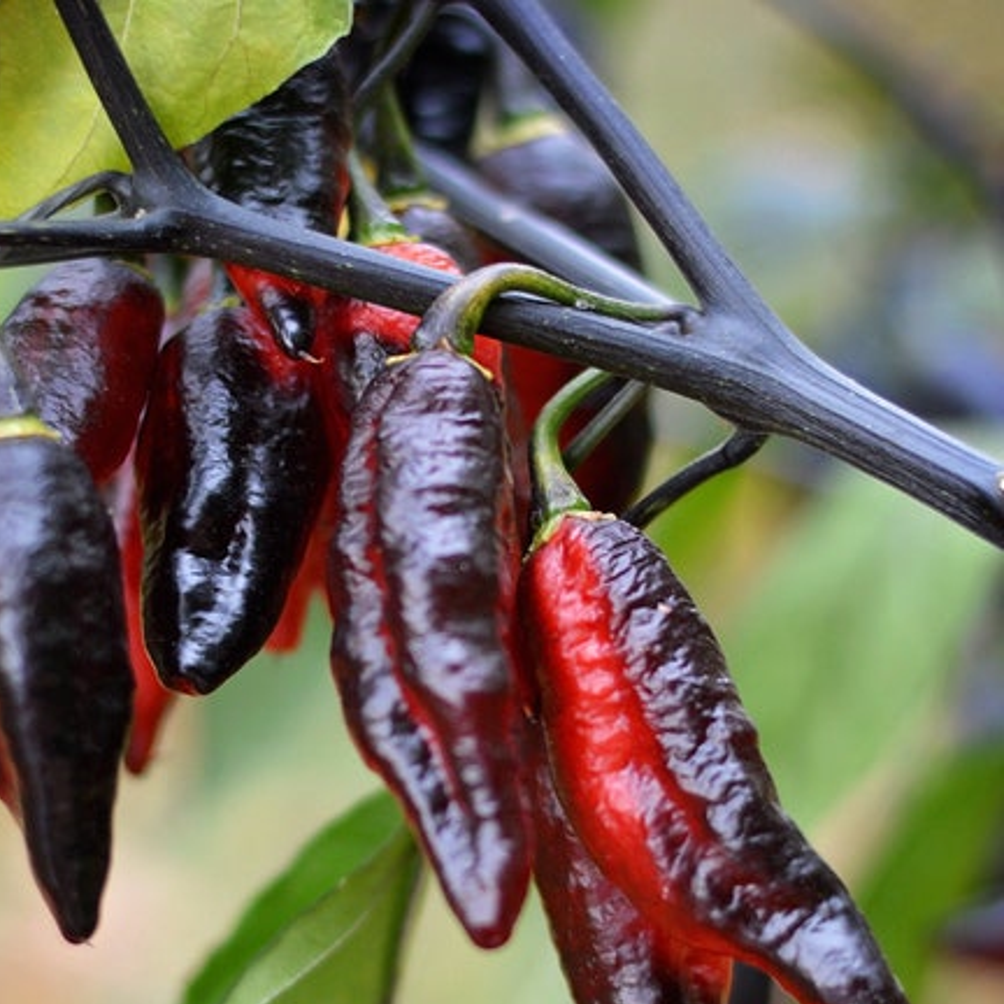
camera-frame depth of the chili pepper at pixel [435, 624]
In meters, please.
0.249m

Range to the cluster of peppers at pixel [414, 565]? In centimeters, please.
24.9cm

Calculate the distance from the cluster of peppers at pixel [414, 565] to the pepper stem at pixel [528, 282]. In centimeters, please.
3.3cm

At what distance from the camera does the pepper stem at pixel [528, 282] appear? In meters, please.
0.267m

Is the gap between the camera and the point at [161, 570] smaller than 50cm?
yes

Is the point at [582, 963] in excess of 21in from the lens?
no

